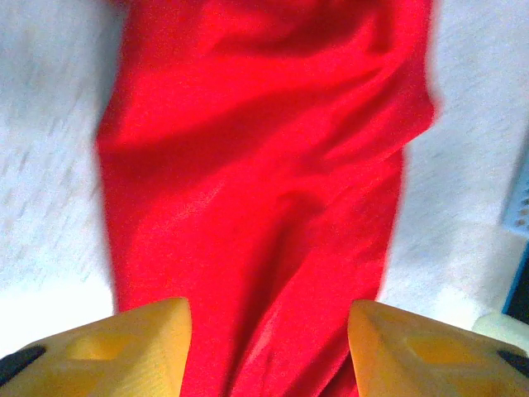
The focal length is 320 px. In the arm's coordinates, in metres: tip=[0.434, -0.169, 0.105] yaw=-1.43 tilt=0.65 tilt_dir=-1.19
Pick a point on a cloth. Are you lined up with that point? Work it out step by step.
Cloth: at (259, 120)
Where the gripper would land if lowered straight down: (166, 222)
Error right in the picture ≈ 0.058 m
Error up in the picture ≈ 0.046 m
Picture right, in the arm's axes = (cos(yaw), sin(yaw)) = (cos(-1.43), sin(-1.43)) = (0.140, -0.990)
Picture up, in the arm's axes = (-sin(yaw), cos(yaw)) = (0.990, 0.140)
Move = error right · picture right + error up · picture up = 0.058 · (0.140, -0.990) + 0.046 · (0.990, 0.140) = (0.054, -0.051) m
New position = tip + move = (0.434, -0.169) + (0.054, -0.051) = (0.488, -0.220) m
Length of the move = √(0.054² + (-0.051)²) = 0.074 m
Lined up (within 0.02 m)? 0.074 ≥ 0.02, so no
